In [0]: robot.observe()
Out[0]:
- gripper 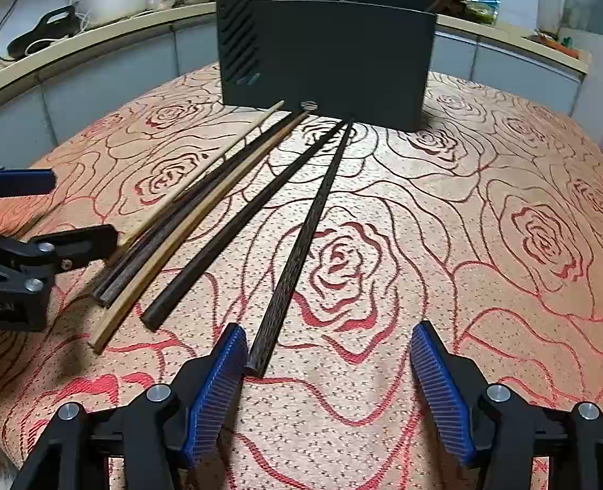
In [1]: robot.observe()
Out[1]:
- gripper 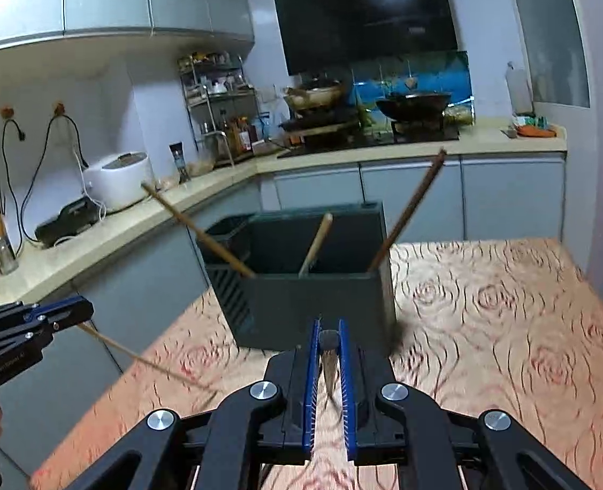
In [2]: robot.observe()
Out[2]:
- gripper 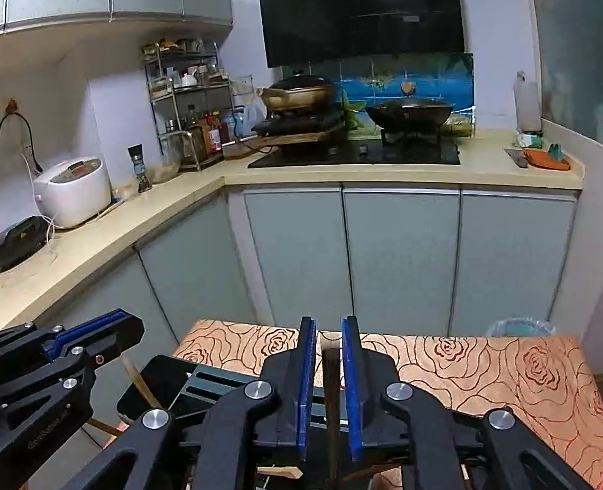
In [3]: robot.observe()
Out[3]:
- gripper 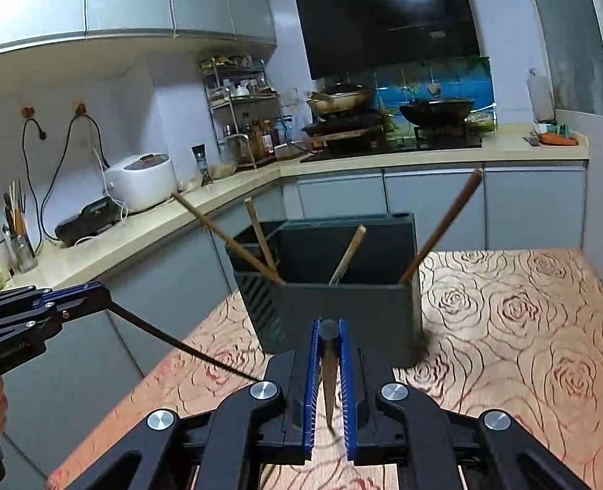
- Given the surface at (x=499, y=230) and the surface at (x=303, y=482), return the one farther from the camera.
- The surface at (x=499, y=230).
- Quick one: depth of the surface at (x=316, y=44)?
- About 1434 mm.
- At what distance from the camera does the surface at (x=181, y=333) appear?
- About 919 mm.
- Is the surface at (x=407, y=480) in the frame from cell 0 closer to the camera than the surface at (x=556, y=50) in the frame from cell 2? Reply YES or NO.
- YES.
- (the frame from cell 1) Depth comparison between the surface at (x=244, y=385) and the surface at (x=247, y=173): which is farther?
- The surface at (x=247, y=173).
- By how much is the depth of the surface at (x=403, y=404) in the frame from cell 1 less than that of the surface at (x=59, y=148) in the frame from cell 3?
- 1013 mm.
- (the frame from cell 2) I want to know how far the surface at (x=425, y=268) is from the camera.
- About 1022 mm.
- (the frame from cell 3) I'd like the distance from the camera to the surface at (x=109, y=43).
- About 870 mm.
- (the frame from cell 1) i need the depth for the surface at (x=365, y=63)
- About 1458 mm.
